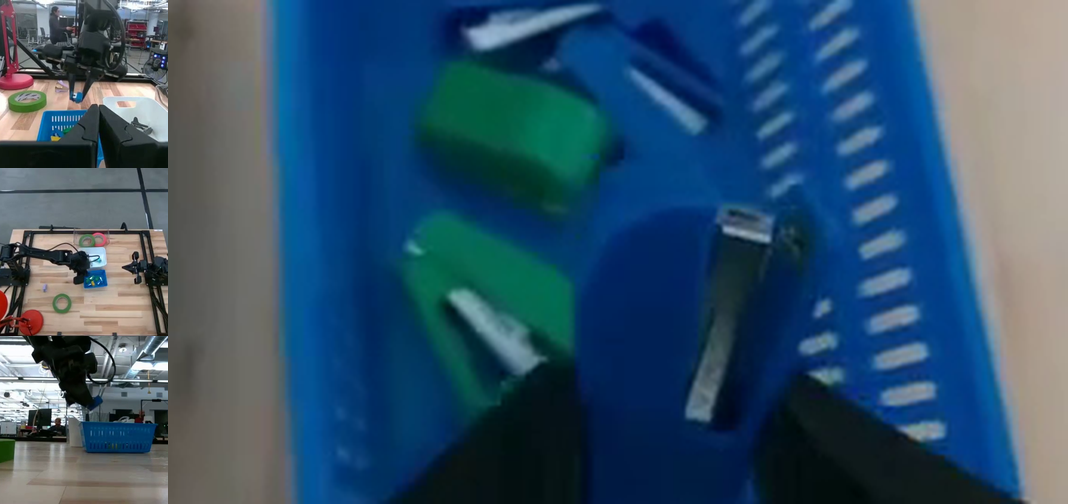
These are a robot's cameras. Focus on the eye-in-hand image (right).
depth at the small blue stapler at [675, 284] - 0.10 m
depth at point [554, 79] - 0.21 m
depth at point [185, 400] - 0.19 m
depth at point [949, 472] - 0.08 m
depth at point [727, 149] - 0.22 m
depth at point [261, 121] - 0.21 m
